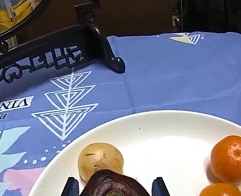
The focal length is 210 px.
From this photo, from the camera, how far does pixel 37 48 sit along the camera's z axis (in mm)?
363

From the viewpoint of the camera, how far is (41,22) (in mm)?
1019

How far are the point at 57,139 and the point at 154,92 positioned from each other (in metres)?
0.164

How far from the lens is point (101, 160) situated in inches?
6.98

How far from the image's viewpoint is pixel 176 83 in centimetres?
35.4

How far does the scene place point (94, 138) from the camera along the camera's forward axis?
0.694 feet

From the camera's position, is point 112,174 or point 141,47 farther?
point 141,47

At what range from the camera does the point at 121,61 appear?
402mm

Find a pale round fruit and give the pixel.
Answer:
(100, 162)

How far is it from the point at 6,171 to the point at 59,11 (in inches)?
38.19

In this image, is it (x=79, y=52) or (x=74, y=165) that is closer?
(x=74, y=165)

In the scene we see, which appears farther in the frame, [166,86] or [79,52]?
[79,52]

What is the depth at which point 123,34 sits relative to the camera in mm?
1093

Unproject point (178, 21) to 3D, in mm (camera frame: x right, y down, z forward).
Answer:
(312, -422, 1073)

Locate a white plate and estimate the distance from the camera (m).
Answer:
[152,131], 0.229 m

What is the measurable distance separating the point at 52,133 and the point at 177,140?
162mm

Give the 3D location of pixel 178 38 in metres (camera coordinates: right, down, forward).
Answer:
(0.153, -0.163, 0.543)

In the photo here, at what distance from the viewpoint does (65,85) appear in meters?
0.386

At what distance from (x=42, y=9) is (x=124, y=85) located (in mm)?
200
